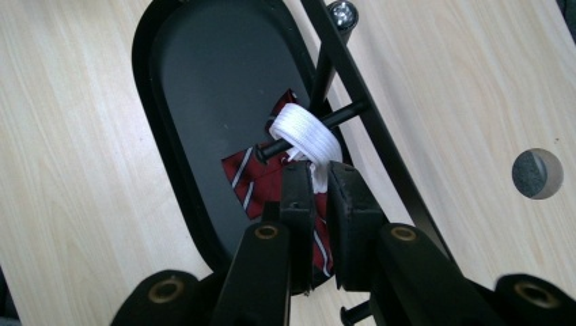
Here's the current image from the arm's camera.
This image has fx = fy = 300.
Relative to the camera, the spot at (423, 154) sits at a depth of 11.2 inches.
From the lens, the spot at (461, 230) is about 11.1 inches away.
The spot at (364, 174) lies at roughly 11.3 inches from the camera.
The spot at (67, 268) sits 11.2 inches from the camera.
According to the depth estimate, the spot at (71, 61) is 11.6 inches from the camera.
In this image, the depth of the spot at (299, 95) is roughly 11.2 inches.
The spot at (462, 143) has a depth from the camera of 11.2 inches.
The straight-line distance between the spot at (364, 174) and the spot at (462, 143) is 3.9 inches.
